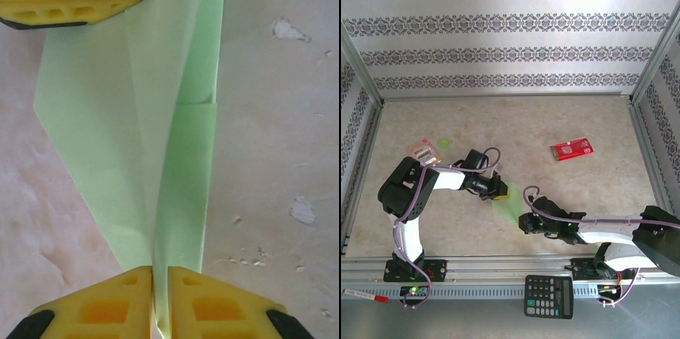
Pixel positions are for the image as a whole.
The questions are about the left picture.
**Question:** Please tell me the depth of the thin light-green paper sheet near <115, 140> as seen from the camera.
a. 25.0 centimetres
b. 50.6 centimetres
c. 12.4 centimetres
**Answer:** c.

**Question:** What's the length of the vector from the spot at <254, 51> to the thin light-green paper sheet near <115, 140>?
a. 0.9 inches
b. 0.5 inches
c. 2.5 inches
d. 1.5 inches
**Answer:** c.

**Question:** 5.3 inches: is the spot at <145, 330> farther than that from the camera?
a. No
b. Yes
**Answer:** a.

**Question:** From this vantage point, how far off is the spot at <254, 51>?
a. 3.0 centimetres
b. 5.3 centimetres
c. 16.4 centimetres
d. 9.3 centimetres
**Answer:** d.

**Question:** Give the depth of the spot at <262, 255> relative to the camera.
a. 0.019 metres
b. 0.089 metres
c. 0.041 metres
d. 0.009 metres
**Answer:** b.

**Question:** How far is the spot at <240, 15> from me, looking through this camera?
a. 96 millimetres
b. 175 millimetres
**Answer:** a.

